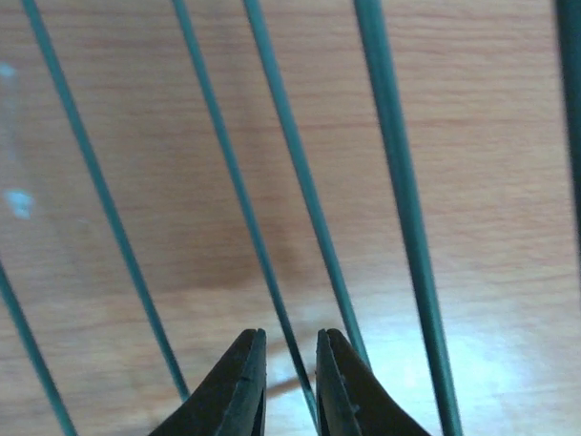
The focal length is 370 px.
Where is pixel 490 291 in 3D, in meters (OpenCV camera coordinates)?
(0.067, 0.024, 0.124)

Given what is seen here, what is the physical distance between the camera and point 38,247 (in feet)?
0.34

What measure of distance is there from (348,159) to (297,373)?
70mm

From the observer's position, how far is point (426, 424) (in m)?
0.13

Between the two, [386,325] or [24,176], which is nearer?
[24,176]

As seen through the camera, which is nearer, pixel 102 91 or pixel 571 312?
pixel 102 91

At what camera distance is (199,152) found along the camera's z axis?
105 mm

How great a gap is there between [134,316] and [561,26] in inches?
6.06

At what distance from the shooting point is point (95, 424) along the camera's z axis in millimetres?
117

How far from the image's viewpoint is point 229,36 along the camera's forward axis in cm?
10.0

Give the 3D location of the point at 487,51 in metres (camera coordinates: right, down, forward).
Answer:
(0.058, -0.049, 0.109)

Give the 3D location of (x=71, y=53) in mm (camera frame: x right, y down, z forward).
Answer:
(-58, -43, 96)

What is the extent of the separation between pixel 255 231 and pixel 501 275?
8.2cm

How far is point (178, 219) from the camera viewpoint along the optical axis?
0.11m

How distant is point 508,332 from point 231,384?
0.11 meters

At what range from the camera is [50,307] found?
10.9cm

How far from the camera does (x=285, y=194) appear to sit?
11.0 cm

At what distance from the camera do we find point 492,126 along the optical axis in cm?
11.3

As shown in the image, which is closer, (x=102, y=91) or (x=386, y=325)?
(x=102, y=91)

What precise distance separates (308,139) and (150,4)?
0.06m
